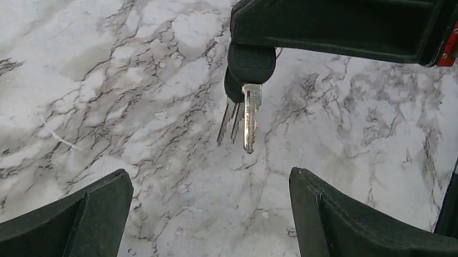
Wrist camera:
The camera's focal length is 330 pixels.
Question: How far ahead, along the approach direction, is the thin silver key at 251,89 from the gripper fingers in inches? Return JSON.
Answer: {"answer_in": 1.1}

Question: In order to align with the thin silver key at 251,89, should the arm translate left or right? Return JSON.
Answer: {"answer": "right"}

